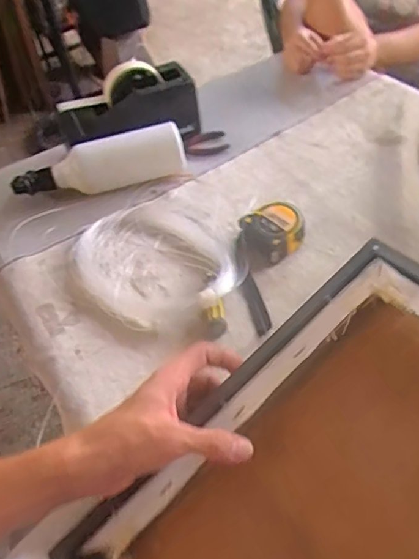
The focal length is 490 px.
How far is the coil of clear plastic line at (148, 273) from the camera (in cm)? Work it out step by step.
Endpoints: (71, 265), (248, 265)
True span ≈ 21.2 cm
Span in pixels = 248 − 71 = 177 px
Depth = focal length × true span ÷ span in pixels = 490 × 21.2 ÷ 177 = 58.7 cm
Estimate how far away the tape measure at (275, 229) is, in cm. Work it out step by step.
Endpoints: (248, 244), (298, 209)
True span ≈ 7.4 cm
Span in pixels = √((298 − 248)² + (244 − 209)²) = 61 px
Depth = focal length × true span ÷ span in pixels = 490 × 7.4 ÷ 61 = 59.4 cm
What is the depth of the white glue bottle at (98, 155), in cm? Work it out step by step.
Endpoints: (11, 188), (183, 144)
True span ≈ 24.6 cm
Span in pixels = √((183 − 11)² + (188 − 144)²) = 178 px
Depth = focal length × true span ÷ span in pixels = 490 × 24.6 ÷ 178 = 67.7 cm
